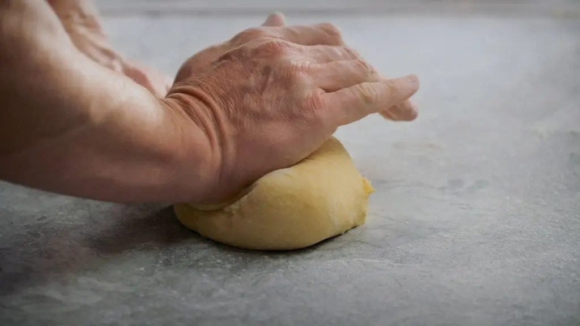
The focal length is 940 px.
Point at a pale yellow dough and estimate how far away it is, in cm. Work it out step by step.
Position in the image: (289, 205)
Edge pixels: (186, 226), (369, 183)
Size in the image = sqrt((369 - 186)^2 + (226 - 183)^2) = 188 px
Physical size: about 13.5 cm
Distance from the camera = focal length * physical size / size in the image = 940 * 13.5 / 188 = 67.5 cm
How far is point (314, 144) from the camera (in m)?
0.703
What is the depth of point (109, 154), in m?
0.621
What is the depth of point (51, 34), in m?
0.598
